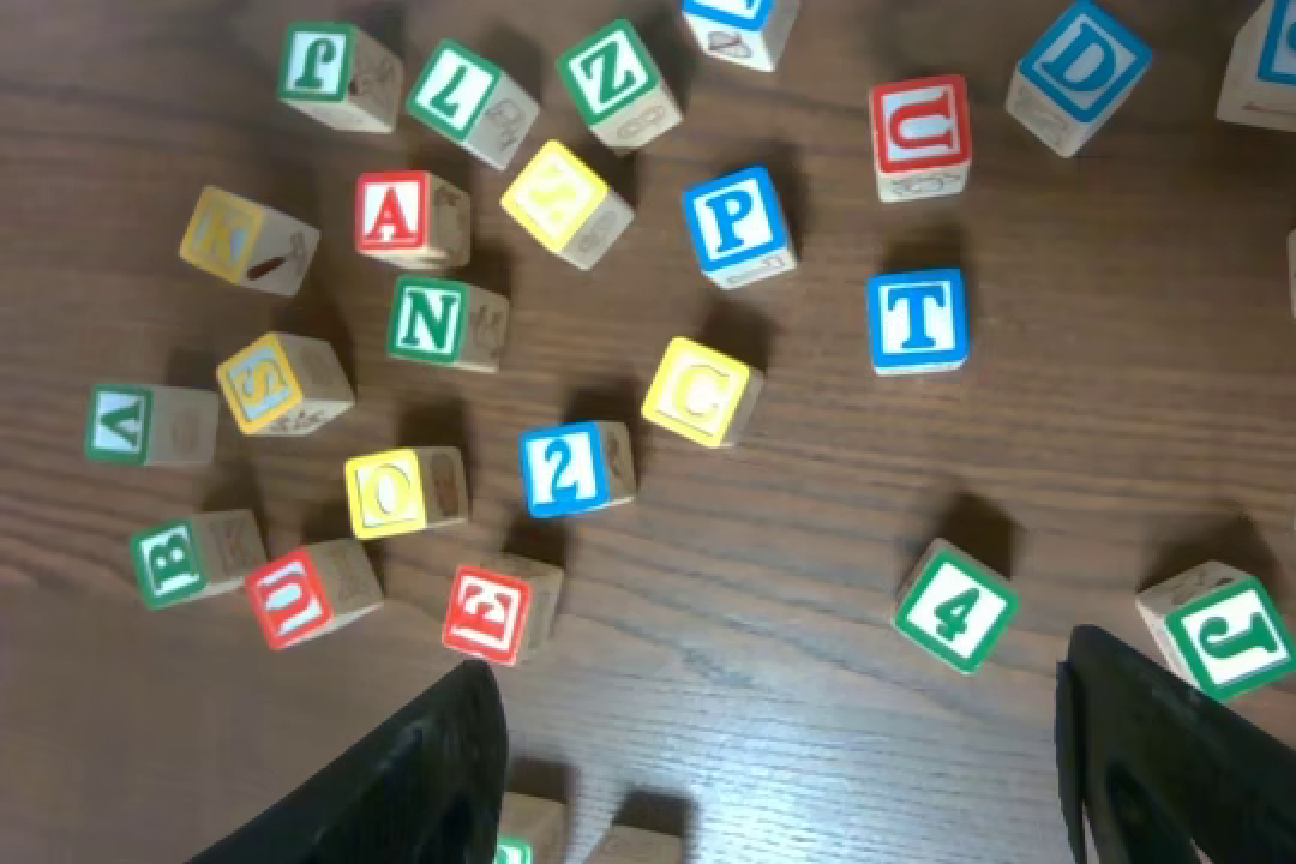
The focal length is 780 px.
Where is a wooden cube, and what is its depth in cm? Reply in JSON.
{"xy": [248, 243], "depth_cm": 29.4}
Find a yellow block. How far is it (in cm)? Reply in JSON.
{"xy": [553, 200], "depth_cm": 27.2}
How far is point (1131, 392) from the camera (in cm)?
26.4
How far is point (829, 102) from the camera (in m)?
0.285
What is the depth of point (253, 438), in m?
0.327
